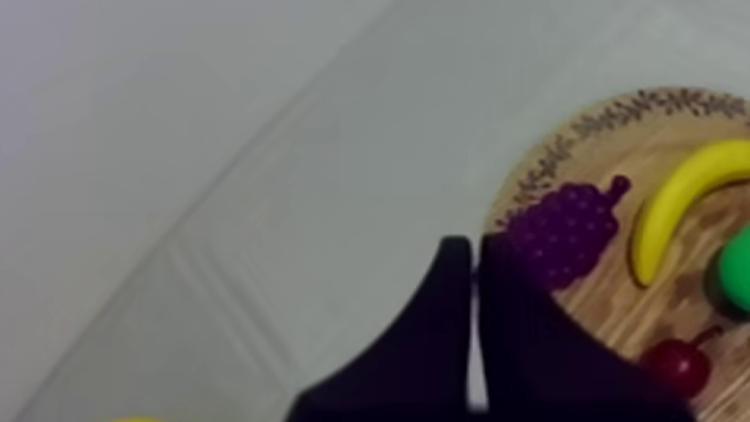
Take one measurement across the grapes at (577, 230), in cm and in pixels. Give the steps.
Real span: about 6.7 cm
Edges: (552, 190), (597, 261)
Span in the image = sqrt((597 - 552)^2 + (261 - 190)^2) = 84 px
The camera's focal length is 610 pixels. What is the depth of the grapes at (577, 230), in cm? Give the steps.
Distance from the camera = focal length * real span / span in the image = 610 * 6.7 / 84 = 48.7 cm
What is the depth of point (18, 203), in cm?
43.0
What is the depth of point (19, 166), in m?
0.42
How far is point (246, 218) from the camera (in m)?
0.57
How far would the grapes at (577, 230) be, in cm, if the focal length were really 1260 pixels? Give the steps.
Distance from the camera = focal length * real span / span in the image = 1260 * 6.7 / 84 = 100.5 cm
